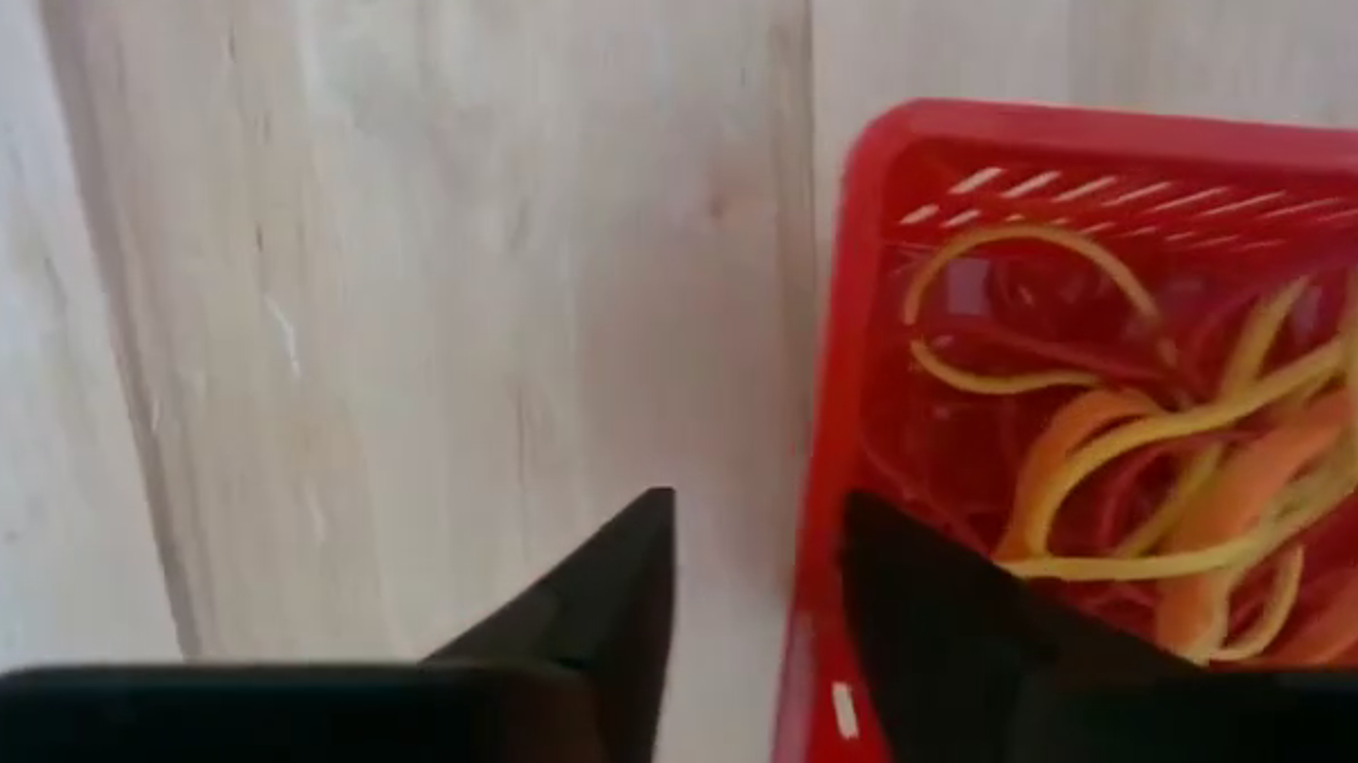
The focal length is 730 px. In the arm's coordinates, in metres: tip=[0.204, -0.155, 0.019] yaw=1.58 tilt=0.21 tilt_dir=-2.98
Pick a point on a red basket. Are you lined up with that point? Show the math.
Red basket: at (1194, 192)
Spot straight below the gripper: (750, 471)
Error right in the picture ≈ 0.052 m
Error up in the picture ≈ 0.047 m
Picture right, in the arm's axes = (cos(yaw), sin(yaw)) = (cos(1.58), sin(1.58)) = (-0.009, 1.000)
Picture up, in the arm's axes = (-sin(yaw), cos(yaw)) = (-1.000, -0.009)
Move = error right · picture right + error up · picture up = 0.052 · (-0.009, 1.000) + 0.047 · (-1.000, -0.009) = (-0.047, 0.052) m
New position = tip + move = (0.204, -0.155) + (-0.047, 0.052) = (0.157, -0.103) m
Length of the move = √((-0.047)² + 0.052²) = 0.070 m
Lined up (within 0.02 m)? 0.070 ≥ 0.02, so no
